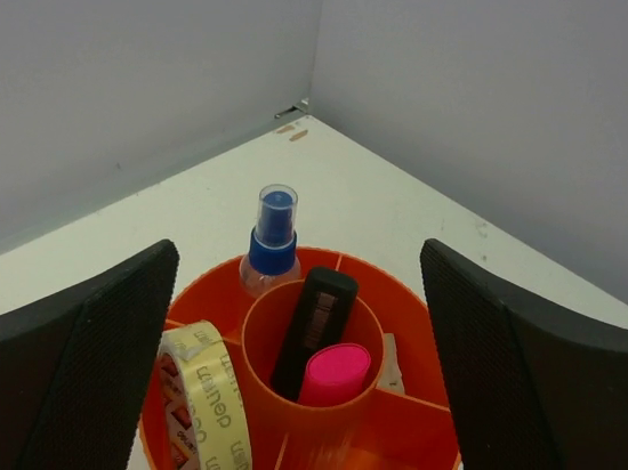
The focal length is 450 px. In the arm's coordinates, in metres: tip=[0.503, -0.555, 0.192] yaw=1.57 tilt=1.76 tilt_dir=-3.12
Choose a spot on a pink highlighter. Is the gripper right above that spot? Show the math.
Pink highlighter: pixel (335, 372)
Going straight down, the gripper lands: below the image
Error right in the image ~ 0.020 m
Error up in the image ~ -0.010 m (measured in the arm's xy plane; from this camera angle, the point appears above the landing spot)
Image right, in the arm's axes = (cos(yaw), sin(yaw)) = (cos(1.57), sin(1.57)) = (0.001, 1.000)
Image up, in the arm's axes = (-sin(yaw), cos(yaw)) = (-1.000, 0.001)
Move = error right * image right + error up * image up = 0.020 * (0.001, 1.000) + (-0.010) * (-1.000, 0.001) = (0.010, 0.020) m
Target = tip + move = (0.503, -0.555) + (0.010, 0.020) = (0.513, -0.535) m
Distance to move = sqrt(0.010**2 + 0.020**2) = 0.022 m
Lined up (within 0.02 m)? 0.022 >= 0.02, so no
